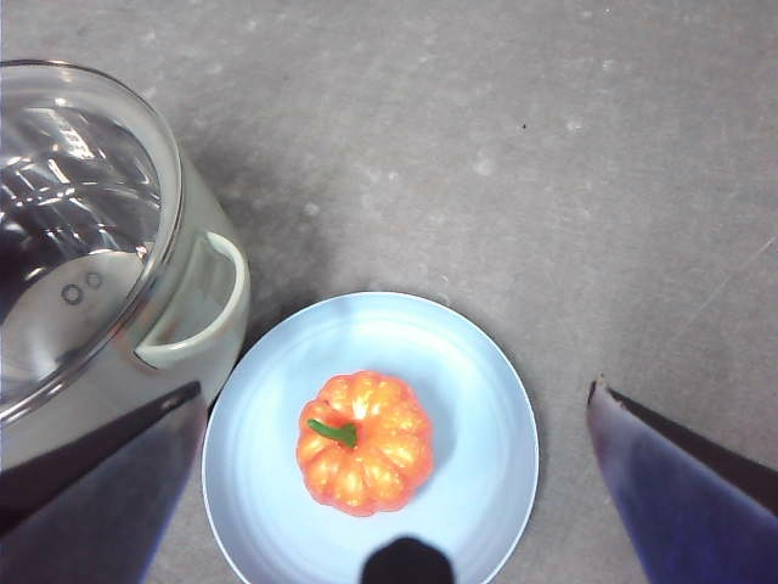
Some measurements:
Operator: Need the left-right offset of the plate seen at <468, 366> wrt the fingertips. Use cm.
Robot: right 4.7 cm
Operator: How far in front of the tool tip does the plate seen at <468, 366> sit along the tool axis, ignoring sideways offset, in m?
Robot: 0.208 m
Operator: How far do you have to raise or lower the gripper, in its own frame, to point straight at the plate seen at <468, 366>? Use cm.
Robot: down 10.8 cm
